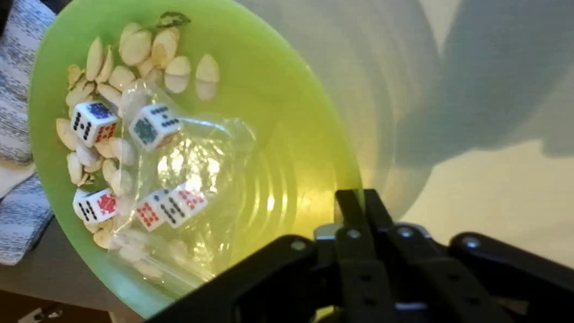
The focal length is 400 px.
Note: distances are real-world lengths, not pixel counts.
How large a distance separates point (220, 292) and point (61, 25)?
17.0 centimetres

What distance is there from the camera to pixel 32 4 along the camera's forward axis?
1.266 metres

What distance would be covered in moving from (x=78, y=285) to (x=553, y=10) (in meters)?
1.552

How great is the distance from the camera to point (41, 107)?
0.225 m

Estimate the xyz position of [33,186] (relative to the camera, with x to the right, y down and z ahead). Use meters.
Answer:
(-0.981, 0.097, 1.541)

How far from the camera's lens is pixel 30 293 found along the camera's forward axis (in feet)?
5.131

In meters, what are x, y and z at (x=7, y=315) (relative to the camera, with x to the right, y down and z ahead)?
(-1.501, 0.825, 2.119)

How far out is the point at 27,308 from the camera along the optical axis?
2222mm

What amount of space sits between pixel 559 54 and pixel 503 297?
0.109 meters

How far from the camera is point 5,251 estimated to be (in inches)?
54.90

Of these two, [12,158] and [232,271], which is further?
[12,158]

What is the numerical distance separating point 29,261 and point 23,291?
215mm

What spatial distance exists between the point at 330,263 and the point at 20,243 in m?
1.603

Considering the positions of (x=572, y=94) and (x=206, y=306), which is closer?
(x=206, y=306)

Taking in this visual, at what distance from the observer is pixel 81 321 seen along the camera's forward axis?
8.067 feet

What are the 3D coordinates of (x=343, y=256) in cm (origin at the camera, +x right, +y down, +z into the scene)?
(1.6, 2.7, 11.2)

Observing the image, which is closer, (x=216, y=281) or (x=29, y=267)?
(x=216, y=281)

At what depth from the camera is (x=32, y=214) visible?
1.458 meters

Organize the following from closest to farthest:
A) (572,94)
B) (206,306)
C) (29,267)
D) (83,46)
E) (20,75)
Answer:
(206,306) < (572,94) < (83,46) < (20,75) < (29,267)

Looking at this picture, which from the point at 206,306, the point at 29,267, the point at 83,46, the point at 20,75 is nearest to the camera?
the point at 206,306

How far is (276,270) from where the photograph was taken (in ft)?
0.350

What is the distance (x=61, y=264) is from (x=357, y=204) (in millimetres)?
1513

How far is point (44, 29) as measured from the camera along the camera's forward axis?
125.9cm
